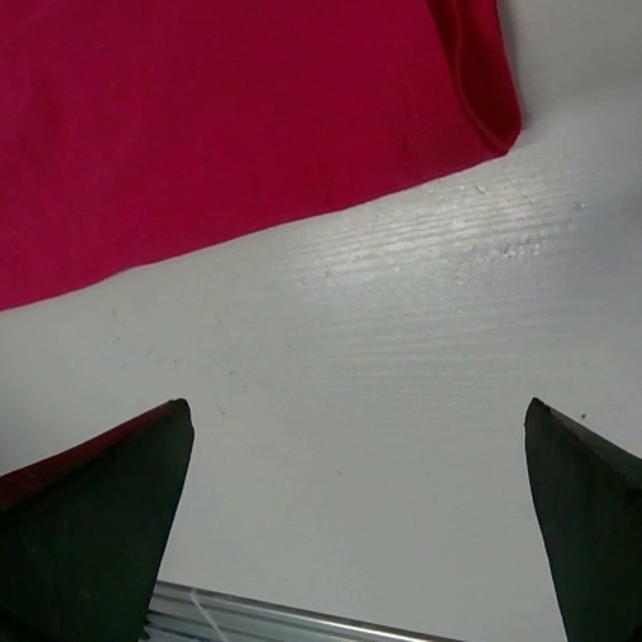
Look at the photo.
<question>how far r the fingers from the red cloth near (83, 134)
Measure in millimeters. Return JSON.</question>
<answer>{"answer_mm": 197}</answer>
